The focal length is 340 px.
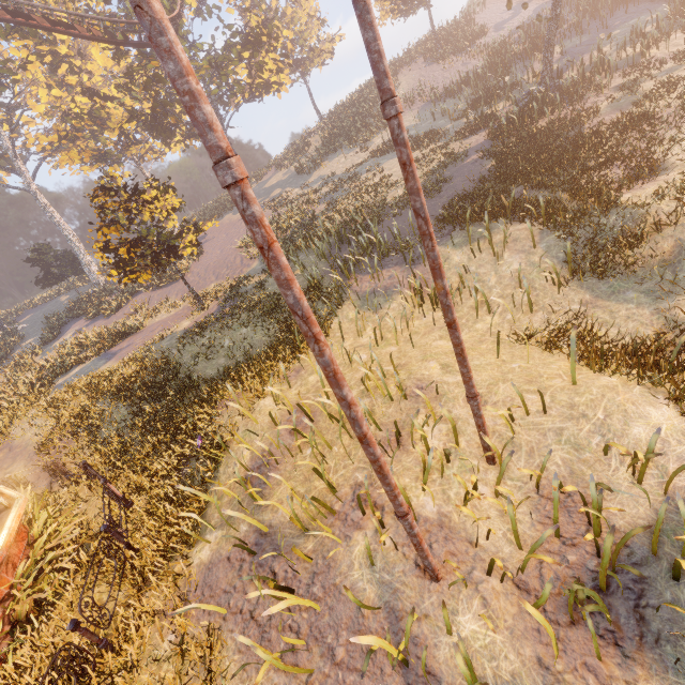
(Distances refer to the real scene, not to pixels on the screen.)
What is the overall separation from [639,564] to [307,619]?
14.6 feet

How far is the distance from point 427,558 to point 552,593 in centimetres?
165

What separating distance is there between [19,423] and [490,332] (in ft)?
64.0

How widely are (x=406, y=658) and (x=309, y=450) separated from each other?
411 centimetres

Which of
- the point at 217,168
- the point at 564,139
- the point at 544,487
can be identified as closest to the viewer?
the point at 217,168

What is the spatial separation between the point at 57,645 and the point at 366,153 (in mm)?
32103

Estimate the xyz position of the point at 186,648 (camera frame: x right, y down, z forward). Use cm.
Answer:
(-256, 503, 564)

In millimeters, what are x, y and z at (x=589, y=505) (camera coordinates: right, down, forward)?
(3599, 2381, 4996)

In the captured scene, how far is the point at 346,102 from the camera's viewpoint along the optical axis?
4150cm

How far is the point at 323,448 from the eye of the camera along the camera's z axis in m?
7.61

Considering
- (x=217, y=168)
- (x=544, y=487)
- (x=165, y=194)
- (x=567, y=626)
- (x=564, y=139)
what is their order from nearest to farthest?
(x=217, y=168)
(x=567, y=626)
(x=544, y=487)
(x=564, y=139)
(x=165, y=194)

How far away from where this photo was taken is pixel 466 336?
954cm

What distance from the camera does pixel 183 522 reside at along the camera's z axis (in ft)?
25.0

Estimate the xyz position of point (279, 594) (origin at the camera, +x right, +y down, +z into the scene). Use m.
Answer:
(-0.92, 3.71, 5.04)

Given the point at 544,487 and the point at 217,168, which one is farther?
the point at 544,487

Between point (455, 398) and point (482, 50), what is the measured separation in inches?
1442

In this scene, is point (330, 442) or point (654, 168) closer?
point (330, 442)

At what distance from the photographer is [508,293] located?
10273 mm

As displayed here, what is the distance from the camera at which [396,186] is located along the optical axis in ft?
65.3

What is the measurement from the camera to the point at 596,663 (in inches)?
150

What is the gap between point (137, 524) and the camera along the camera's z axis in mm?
8828

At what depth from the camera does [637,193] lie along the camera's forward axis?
32.8ft

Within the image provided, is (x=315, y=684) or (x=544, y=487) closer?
(x=315, y=684)
